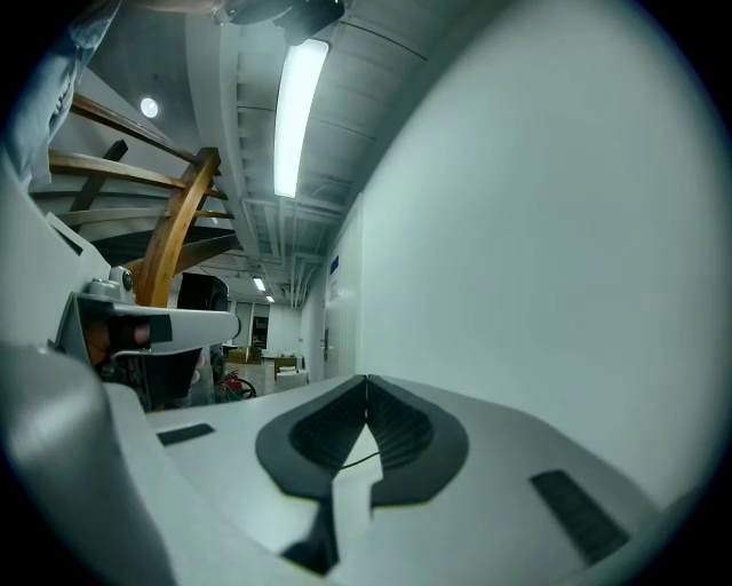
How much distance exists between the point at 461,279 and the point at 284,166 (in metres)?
1.208

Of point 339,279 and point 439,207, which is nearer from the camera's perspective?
point 439,207

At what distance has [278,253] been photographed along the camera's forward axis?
192.9 centimetres

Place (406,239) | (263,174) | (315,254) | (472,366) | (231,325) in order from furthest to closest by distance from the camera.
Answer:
(315,254) > (263,174) > (406,239) > (472,366) > (231,325)

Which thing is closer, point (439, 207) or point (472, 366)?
point (472, 366)

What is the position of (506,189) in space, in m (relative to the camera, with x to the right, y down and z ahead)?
(0.302, -0.225, 0.292)

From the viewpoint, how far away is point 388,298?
2.262 ft

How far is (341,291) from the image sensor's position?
1.198 metres

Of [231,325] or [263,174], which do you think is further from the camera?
[263,174]

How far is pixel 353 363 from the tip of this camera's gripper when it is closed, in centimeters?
85.1

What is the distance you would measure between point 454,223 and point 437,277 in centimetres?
15.7

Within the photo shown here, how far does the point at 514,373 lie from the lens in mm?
258

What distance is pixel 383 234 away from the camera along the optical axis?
779mm

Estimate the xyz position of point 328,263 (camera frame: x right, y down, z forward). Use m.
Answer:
(-0.414, -0.268, 1.682)

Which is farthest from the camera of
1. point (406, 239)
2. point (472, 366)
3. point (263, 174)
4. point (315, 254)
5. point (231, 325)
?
point (315, 254)

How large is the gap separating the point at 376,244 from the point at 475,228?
1.676ft

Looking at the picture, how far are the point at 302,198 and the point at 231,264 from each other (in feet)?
6.484

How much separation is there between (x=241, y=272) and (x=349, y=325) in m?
2.493

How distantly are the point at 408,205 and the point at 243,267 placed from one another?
2.686m

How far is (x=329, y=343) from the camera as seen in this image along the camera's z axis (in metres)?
1.303

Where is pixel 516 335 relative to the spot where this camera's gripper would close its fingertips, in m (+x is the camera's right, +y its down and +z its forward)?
(0.288, 0.034, 0.162)

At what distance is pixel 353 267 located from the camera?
3.456ft

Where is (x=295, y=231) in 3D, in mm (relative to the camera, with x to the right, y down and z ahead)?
(-758, -599, 1623)

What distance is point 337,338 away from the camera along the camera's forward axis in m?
1.152

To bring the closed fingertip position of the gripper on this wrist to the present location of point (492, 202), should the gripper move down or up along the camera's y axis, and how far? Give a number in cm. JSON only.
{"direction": "up", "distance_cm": 25.9}

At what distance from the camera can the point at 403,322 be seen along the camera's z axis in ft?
1.938

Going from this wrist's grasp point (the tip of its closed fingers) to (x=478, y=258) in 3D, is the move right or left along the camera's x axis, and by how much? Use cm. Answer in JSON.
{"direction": "right", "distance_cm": 25.9}
